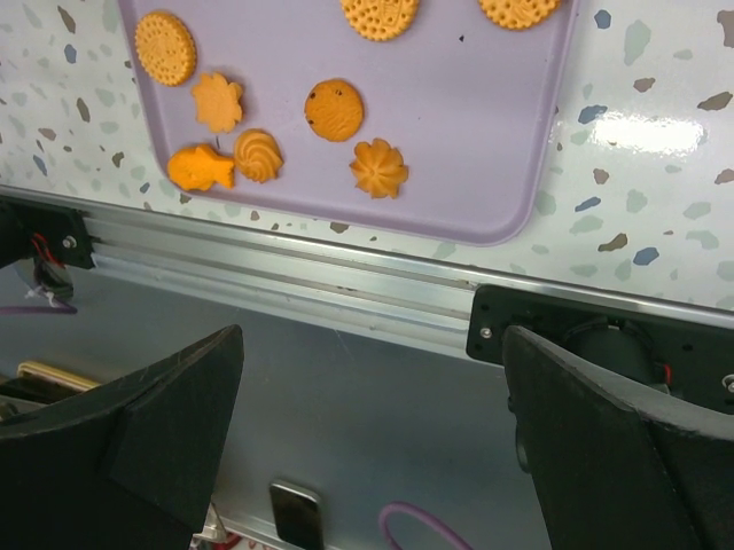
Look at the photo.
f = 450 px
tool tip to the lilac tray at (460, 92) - 19.8 centimeters.
